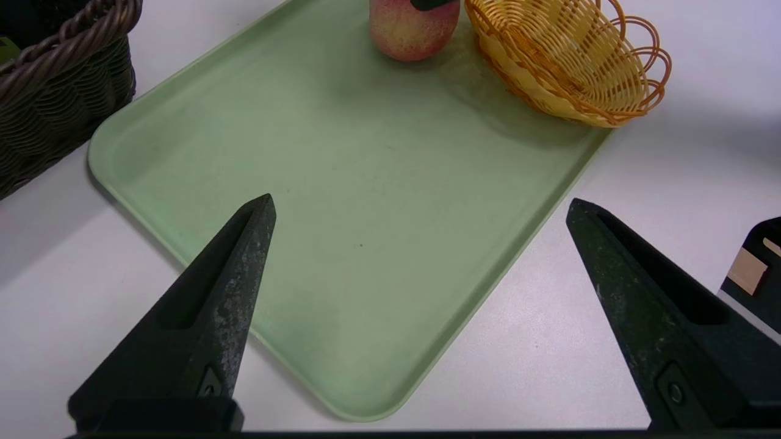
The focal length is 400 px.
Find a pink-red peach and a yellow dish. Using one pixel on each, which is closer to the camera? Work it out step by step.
Pink-red peach: at (412, 30), depth: about 28.3 cm
Yellow dish: at (567, 60), depth: about 33.5 cm
Comparison: 28.3 < 33.5
Answer: pink-red peach
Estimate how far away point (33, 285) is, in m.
0.24
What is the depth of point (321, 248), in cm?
26.8
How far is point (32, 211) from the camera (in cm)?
25.0
